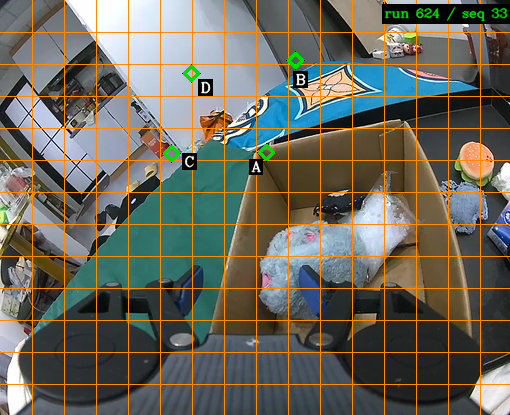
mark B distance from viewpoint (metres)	1.35
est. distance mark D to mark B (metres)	0.70
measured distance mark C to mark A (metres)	1.86
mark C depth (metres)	1.90
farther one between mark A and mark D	mark D
